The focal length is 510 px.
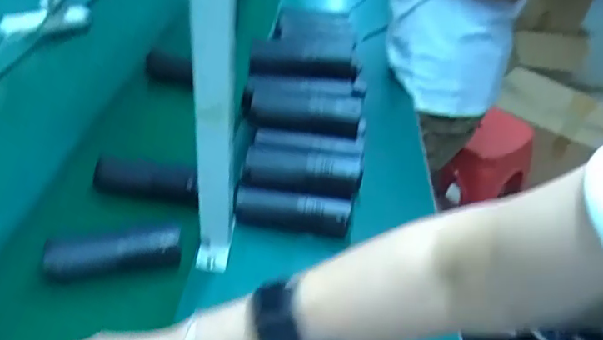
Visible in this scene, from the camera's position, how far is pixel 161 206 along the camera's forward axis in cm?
77.8

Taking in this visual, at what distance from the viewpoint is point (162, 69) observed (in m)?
1.091

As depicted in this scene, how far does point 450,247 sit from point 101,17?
99.9 centimetres

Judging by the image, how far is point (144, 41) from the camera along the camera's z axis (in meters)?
1.077

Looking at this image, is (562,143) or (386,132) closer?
(386,132)

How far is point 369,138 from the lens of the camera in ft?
3.481

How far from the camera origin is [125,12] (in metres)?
1.056

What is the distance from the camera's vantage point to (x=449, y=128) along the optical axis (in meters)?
1.226

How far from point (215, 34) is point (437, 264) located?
32.3cm

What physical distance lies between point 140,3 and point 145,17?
0.027 metres

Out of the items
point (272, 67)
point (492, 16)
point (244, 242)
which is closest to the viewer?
point (244, 242)

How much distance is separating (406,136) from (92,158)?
64.1 centimetres

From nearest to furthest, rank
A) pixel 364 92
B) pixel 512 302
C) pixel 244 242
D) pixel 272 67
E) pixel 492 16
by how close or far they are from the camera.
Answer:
pixel 512 302 → pixel 244 242 → pixel 272 67 → pixel 364 92 → pixel 492 16

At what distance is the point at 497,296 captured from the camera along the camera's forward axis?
330 millimetres

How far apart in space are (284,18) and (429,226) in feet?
3.204

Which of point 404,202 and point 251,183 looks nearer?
point 251,183

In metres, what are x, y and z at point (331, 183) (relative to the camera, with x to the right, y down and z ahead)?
(0.042, 0.019, 0.726)

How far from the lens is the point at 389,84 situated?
1.164m

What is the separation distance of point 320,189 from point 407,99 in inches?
21.62

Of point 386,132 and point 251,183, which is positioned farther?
point 386,132

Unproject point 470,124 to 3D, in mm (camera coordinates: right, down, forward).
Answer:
(409, -110, 1241)

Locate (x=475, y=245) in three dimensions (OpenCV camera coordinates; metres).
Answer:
(0.112, 0.049, 0.333)

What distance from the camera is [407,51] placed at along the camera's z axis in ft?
3.920
